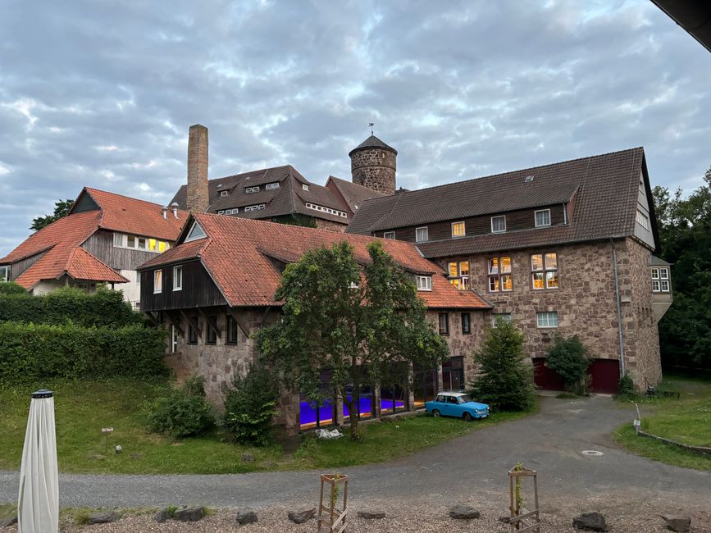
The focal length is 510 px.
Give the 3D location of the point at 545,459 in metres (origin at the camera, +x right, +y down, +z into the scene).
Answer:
(5.95, 6.04, 15.95)

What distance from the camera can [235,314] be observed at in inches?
757

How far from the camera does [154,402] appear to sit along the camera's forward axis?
20.5 meters

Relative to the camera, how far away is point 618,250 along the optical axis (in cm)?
2769

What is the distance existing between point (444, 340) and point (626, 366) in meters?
14.3

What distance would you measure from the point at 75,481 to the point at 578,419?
1921 cm

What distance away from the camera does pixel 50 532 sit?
8.20 m

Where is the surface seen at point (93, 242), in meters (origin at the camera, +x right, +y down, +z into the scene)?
(-17.48, -1.62, 34.09)

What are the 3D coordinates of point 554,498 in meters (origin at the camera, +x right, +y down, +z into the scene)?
(4.69, 5.46, 12.02)

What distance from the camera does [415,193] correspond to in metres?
39.5

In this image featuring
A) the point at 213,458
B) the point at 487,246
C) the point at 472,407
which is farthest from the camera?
the point at 487,246

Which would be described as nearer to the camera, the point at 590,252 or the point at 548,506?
the point at 548,506

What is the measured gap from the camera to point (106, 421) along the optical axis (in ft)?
61.6

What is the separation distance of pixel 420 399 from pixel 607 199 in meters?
15.9

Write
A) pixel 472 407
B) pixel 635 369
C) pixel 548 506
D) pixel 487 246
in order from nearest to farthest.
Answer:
1. pixel 548 506
2. pixel 472 407
3. pixel 635 369
4. pixel 487 246

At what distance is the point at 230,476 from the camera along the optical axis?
14.4m

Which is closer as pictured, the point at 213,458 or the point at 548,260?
the point at 213,458

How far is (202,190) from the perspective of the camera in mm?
39094

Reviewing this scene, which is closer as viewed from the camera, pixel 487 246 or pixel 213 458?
pixel 213 458

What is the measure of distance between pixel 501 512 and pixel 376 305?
8.13 meters

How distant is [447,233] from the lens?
3434cm

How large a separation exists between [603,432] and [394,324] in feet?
31.4

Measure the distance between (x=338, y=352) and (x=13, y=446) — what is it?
34.6ft
